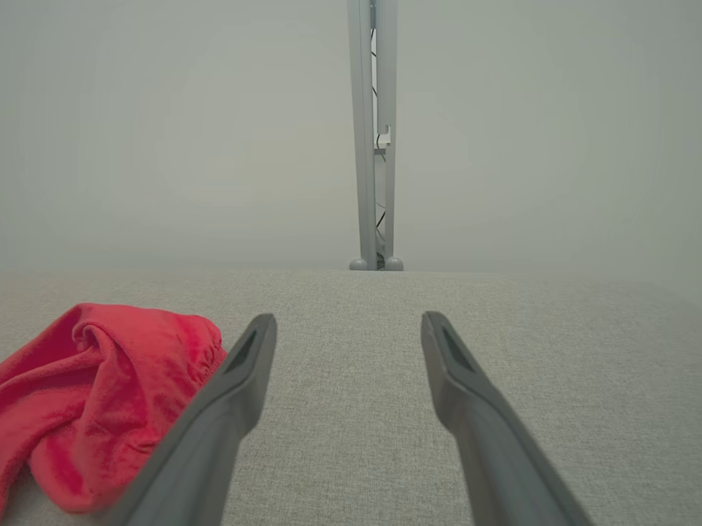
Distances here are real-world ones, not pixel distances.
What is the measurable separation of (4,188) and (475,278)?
3.281ft

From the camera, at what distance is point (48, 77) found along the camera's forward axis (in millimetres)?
671

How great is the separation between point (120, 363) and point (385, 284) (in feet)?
0.998

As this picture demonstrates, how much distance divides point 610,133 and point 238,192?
0.689 metres

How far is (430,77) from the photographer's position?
2.080ft

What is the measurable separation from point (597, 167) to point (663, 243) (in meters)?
0.217

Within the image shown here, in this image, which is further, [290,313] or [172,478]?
[290,313]

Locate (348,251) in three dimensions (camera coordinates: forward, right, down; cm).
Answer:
(77.9, -0.7, -2.4)

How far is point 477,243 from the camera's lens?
0.751 meters

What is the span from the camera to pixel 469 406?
7.4 cm

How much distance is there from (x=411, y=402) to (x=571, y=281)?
29.0 centimetres

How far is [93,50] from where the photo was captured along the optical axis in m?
0.647

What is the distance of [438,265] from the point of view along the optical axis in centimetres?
78.4

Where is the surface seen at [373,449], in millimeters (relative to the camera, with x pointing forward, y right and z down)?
(233, 15, 126)

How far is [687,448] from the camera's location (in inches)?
8.95

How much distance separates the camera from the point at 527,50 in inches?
23.64

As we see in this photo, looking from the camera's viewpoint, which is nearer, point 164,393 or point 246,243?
point 164,393

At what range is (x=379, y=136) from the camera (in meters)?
0.686

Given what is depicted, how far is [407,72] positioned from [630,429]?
598mm

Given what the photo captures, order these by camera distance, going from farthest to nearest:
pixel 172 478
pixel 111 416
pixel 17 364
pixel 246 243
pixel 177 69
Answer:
pixel 246 243 → pixel 177 69 → pixel 17 364 → pixel 111 416 → pixel 172 478

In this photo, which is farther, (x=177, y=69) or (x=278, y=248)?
(x=278, y=248)

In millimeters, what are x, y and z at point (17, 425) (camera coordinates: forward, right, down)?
(204, -206, 100)

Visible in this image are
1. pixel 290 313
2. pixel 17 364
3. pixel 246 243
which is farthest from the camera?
pixel 246 243
